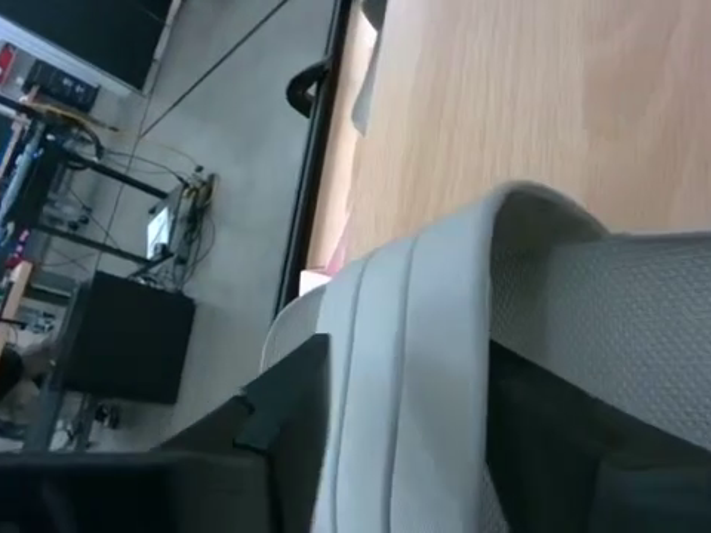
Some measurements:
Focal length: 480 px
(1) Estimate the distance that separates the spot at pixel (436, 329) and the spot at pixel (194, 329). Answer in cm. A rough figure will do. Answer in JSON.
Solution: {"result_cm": 280}
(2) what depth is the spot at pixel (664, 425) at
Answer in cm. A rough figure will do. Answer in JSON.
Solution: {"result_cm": 10}
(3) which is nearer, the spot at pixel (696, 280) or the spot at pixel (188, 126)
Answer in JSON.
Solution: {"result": "spot at pixel (696, 280)"}
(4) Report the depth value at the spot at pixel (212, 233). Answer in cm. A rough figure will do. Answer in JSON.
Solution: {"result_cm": 295}
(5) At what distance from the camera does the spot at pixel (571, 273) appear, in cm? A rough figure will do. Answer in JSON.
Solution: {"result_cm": 12}
